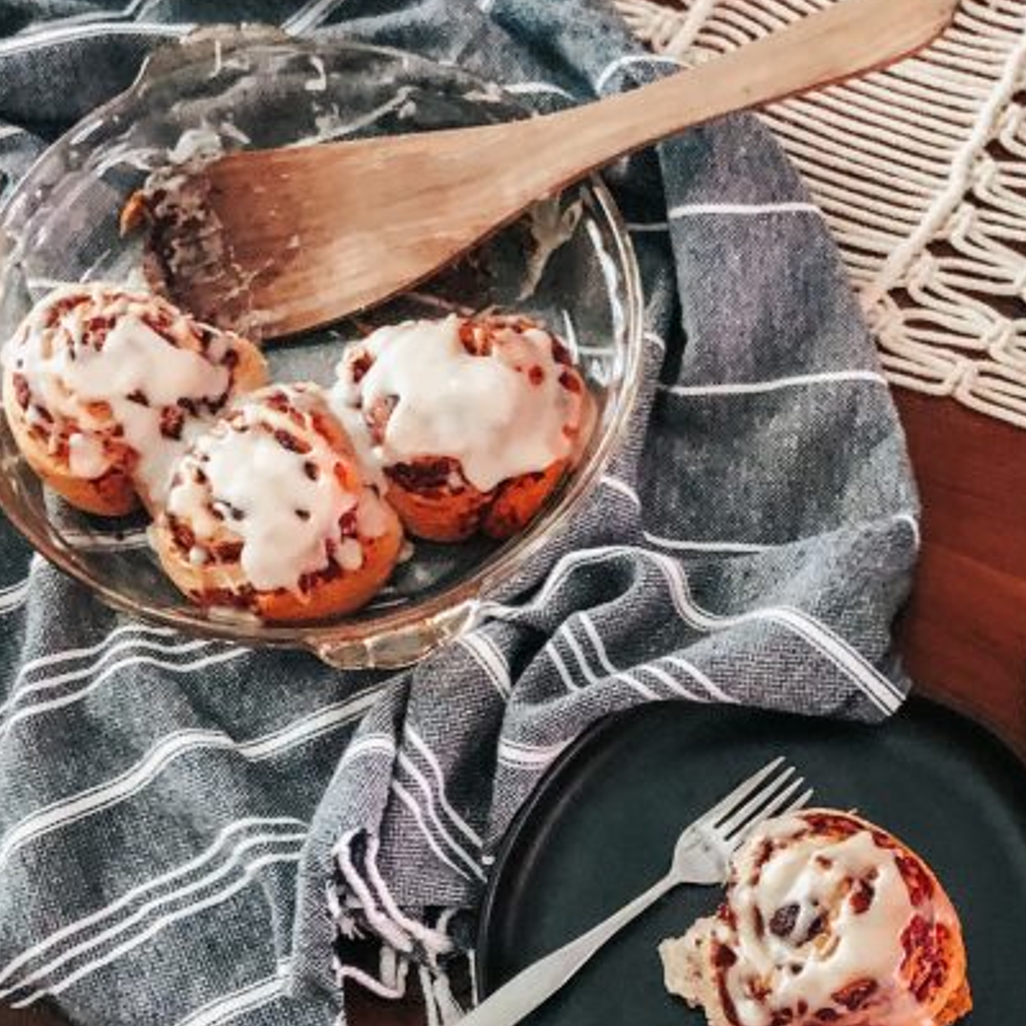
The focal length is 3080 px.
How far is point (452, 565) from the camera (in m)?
1.049
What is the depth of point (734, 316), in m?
1.104
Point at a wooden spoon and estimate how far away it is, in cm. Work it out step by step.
Location: (462, 180)
Endpoints: (157, 275), (952, 8)
Size in pixels = √((952 − 157)² + (275 − 8)²) = 839 px
True size ≈ 28.8 cm
Distance from the camera = focal length × true size / size in pixels = 3080 × 28.8 / 839 = 105.7 cm
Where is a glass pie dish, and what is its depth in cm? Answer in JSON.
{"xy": [280, 116], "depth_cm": 110.6}
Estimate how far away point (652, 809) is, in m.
1.059
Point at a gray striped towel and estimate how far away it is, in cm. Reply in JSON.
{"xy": [296, 760], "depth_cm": 109.1}
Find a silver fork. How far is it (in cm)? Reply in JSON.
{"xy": [683, 870], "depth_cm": 104.3}
